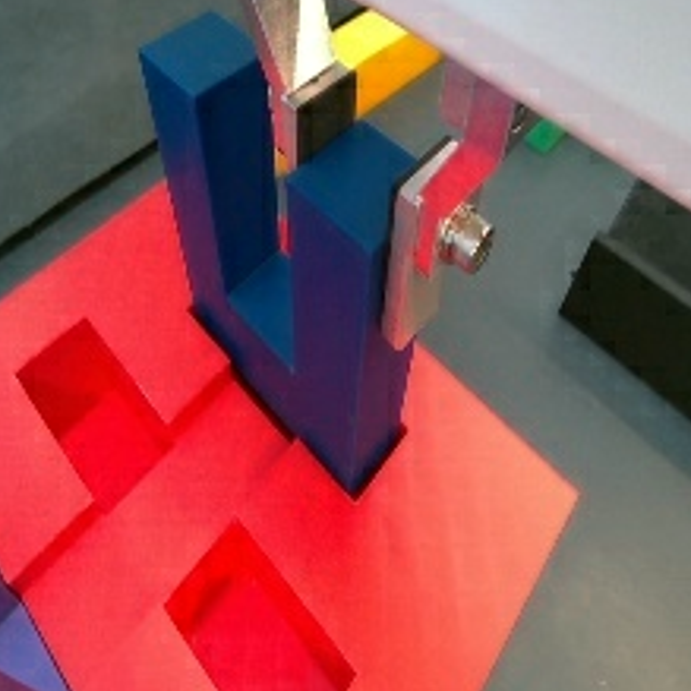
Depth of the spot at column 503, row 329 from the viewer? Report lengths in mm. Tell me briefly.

Estimated at 305 millimeters.

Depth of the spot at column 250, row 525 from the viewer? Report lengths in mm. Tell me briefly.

Estimated at 181 millimeters.

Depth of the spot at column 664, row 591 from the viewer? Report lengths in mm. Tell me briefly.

Estimated at 235 millimeters.

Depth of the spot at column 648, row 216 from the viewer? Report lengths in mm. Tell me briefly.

Estimated at 324 millimeters.

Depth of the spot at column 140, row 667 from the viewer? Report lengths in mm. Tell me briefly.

Estimated at 155 millimeters.

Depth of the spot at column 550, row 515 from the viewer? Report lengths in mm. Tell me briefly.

Estimated at 191 millimeters.

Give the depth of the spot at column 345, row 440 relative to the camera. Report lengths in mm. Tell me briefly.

Its depth is about 176 millimeters.

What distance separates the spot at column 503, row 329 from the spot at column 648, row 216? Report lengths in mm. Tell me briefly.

My estimate is 114 millimeters.

